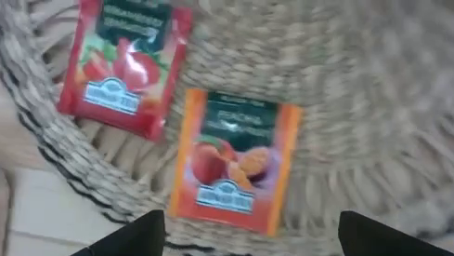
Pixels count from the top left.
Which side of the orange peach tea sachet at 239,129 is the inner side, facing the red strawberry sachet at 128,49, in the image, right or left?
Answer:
Left
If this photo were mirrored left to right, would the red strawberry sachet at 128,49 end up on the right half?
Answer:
Yes
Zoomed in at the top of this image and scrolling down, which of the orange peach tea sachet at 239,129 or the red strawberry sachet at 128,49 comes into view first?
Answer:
The red strawberry sachet
